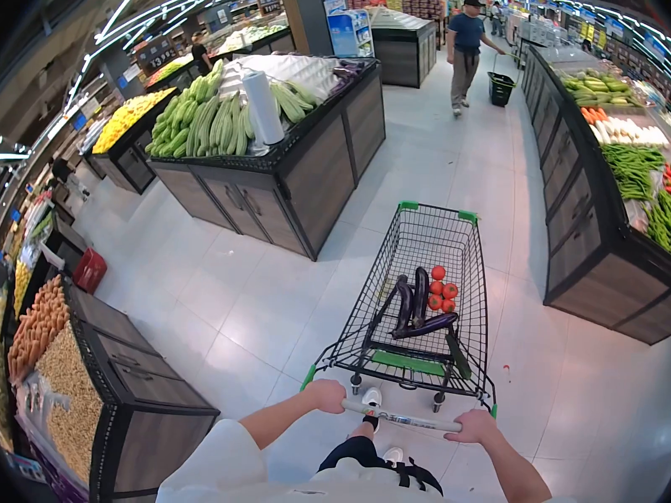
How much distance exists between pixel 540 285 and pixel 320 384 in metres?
1.661

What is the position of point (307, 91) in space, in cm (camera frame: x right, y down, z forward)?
(-17.3, -95.1, 132.1)

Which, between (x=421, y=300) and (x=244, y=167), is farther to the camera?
(x=244, y=167)

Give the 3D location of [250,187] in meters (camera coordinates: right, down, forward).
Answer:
(-0.464, -0.351, 1.336)

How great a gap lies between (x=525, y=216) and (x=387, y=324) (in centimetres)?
150.3

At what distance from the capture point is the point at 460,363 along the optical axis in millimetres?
796

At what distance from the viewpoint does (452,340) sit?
3.263ft

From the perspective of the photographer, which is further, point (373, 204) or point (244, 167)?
point (373, 204)

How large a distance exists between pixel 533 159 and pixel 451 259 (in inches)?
70.96

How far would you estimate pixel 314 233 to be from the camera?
167.2cm

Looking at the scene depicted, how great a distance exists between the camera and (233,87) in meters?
1.266

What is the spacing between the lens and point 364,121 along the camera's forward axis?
1880mm

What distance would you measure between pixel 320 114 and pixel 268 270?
1.108 meters

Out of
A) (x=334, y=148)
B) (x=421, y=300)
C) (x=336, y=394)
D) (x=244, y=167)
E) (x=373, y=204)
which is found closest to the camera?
(x=336, y=394)

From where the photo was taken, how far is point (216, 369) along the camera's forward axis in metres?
1.528

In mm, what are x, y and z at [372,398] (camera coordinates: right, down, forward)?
(198, 809, 1249)

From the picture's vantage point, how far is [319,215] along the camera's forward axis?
165.9 centimetres

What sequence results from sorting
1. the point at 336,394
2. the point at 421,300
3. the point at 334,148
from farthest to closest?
the point at 334,148, the point at 421,300, the point at 336,394

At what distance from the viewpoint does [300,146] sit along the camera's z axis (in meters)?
1.271

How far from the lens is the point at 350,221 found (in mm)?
1898

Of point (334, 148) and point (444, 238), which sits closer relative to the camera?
point (444, 238)

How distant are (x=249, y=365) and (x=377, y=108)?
2.253 metres

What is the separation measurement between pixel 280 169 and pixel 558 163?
2.005 meters
